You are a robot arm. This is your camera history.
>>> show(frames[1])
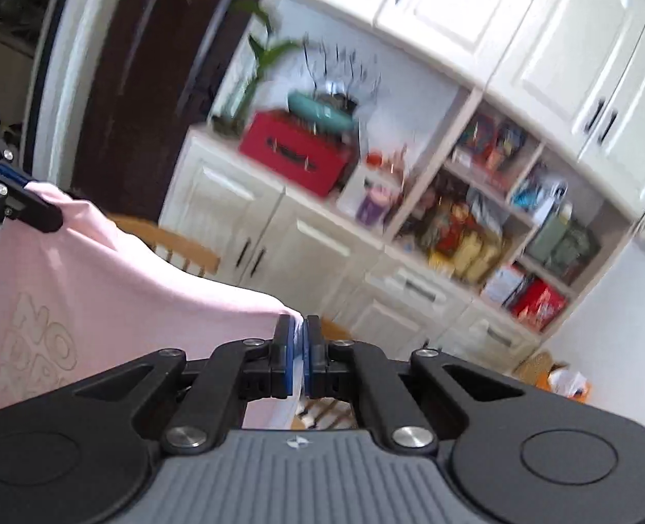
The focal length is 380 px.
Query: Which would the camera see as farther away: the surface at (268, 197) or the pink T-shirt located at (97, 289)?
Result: The surface at (268, 197) is the more distant one.
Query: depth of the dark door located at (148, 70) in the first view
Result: It's 1.68 m away.
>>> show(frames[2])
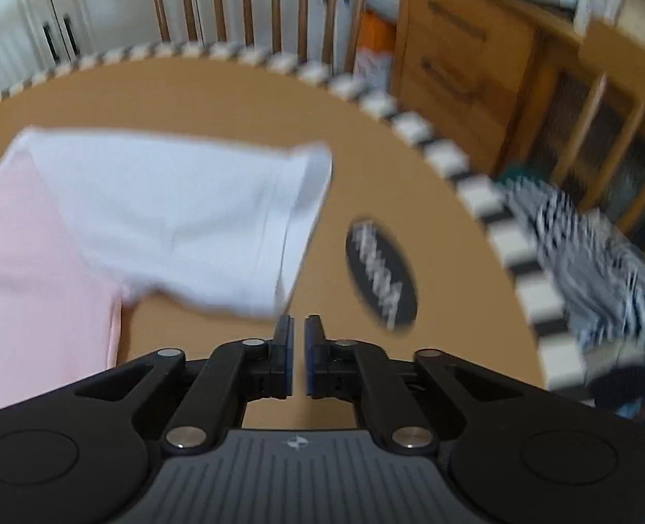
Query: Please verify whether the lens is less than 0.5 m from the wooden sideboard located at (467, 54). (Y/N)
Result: N
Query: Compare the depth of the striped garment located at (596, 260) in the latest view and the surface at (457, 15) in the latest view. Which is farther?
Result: That's the surface at (457, 15) in the latest view.
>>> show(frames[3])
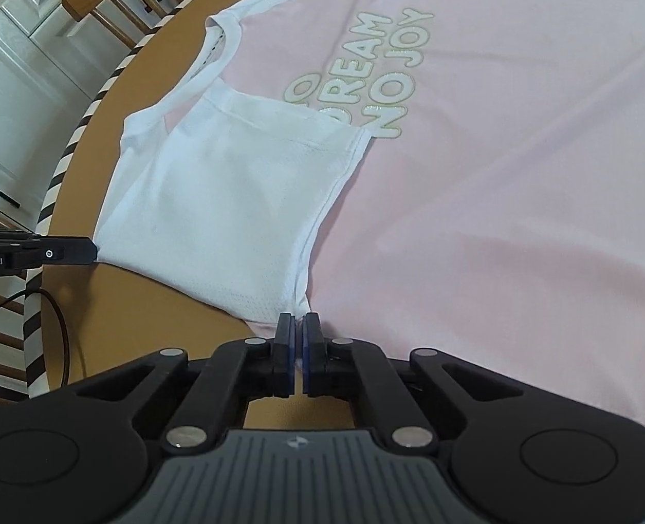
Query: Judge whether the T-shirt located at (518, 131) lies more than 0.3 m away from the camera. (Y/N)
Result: N
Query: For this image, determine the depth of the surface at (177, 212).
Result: Close to 0.24 m.
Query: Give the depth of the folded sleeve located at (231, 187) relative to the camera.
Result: The folded sleeve located at (231, 187) sits about 0.23 m away.
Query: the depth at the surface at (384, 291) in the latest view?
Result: 0.17 m, roughly.
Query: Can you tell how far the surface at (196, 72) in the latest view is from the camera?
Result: Approximately 0.32 m.
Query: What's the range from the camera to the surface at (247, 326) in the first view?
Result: It's roughly 0.15 m from the lens.
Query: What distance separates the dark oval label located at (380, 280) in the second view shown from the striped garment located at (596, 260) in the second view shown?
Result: roughly 0.22 m
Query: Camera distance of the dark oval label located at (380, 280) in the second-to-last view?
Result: Depth: 0.21 m.
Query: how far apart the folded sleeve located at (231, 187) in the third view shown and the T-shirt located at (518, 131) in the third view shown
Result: That's roughly 0.17 m.
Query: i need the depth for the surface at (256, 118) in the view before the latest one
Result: It's roughly 0.30 m from the lens.
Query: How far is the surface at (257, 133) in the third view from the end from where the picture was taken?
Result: It's 1.33 m away.
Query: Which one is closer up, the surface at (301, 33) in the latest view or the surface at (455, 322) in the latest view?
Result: Pretty sure it's the surface at (455, 322) in the latest view.
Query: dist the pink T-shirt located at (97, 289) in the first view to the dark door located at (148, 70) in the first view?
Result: It comes to 1.99 m.
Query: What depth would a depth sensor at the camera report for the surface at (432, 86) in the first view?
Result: Around 1.34 m.
